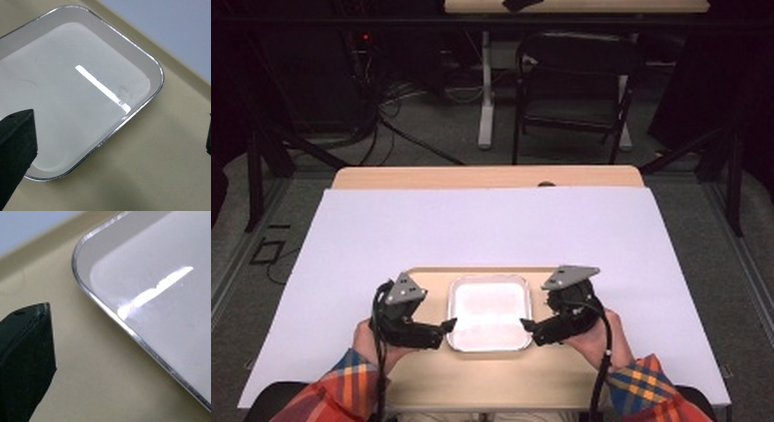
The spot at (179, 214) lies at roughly 221 mm from the camera.
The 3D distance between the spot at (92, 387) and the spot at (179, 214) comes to 142 mm.
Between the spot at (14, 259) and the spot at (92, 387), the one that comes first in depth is the spot at (92, 387).
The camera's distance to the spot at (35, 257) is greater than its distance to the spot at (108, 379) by 42 mm.
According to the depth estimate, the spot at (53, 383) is 162 mm from the camera.
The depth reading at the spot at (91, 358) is 168 mm.
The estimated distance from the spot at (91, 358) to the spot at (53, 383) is 23 mm.
